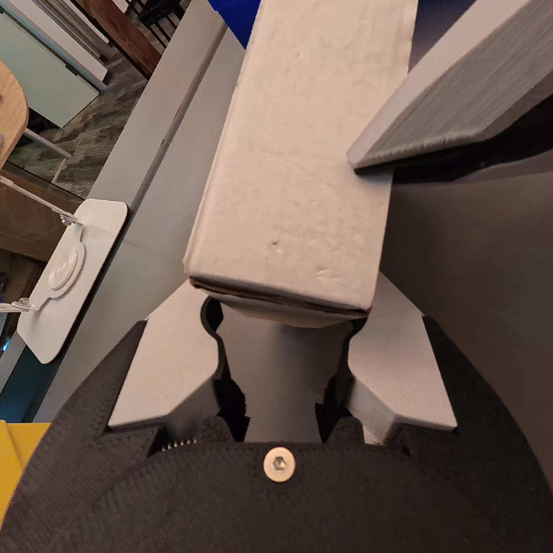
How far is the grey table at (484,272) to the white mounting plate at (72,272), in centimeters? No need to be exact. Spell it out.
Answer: Forty-five centimetres.
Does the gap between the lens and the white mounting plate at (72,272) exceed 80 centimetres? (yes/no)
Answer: No.
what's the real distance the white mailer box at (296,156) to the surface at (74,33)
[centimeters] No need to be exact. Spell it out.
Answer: Five hundred five centimetres.
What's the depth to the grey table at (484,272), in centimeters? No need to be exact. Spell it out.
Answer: Thirteen centimetres.
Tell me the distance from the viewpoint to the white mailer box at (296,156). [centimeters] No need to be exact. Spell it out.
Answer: Seven centimetres.
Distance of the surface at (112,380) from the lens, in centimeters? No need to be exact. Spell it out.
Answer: Seven centimetres.
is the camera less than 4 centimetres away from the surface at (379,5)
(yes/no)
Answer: No.
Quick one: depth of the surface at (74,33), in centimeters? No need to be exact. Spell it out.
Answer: Three hundred thirty-eight centimetres.
